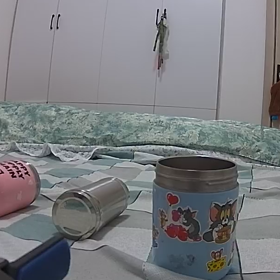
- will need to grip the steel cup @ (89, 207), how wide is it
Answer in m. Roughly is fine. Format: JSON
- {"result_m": 0.06}
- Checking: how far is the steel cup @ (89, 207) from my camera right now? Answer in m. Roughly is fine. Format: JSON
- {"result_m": 0.41}
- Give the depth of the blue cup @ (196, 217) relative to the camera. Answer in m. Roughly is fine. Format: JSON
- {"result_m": 0.30}
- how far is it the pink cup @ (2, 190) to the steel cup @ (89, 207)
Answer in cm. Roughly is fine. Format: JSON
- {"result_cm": 16}
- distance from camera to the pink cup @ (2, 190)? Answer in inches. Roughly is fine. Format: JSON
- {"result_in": 18}
